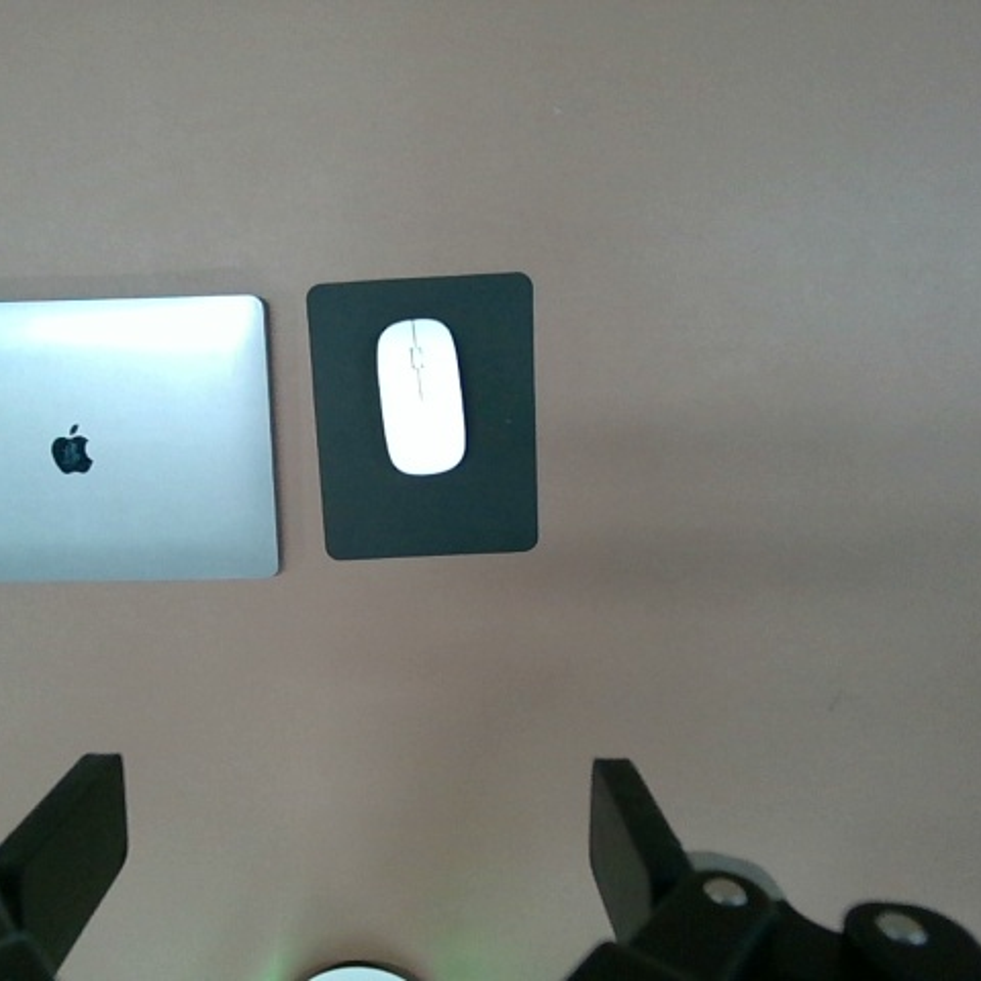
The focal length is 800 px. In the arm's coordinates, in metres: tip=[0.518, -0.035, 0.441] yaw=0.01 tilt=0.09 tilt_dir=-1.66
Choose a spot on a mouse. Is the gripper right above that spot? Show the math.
Mouse: pixel (422, 393)
Spot straight below the gripper: (398, 479)
Offset right in the image ~ 0.020 m
Offset up in the image ~ 0.066 m
Image right, in the arm's axes = (cos(yaw), sin(yaw)) = (cos(0.01), sin(0.01)) = (1.000, 0.010)
Image up, in the arm's axes = (-sin(yaw), cos(yaw)) = (-0.010, 1.000)
Move = offset right * image right + offset up * image up = 0.020 * (1.000, 0.010) + 0.066 * (-0.010, 1.000) = (0.019, 0.066) m
Goal = tip + move = (0.518, -0.035) + (0.019, 0.066) = (0.537, 0.031) m
Distance to move = sqrt(0.019**2 + 0.066**2) = 0.069 m
Lined up (within 0.02 m)? 0.069 >= 0.02, so no
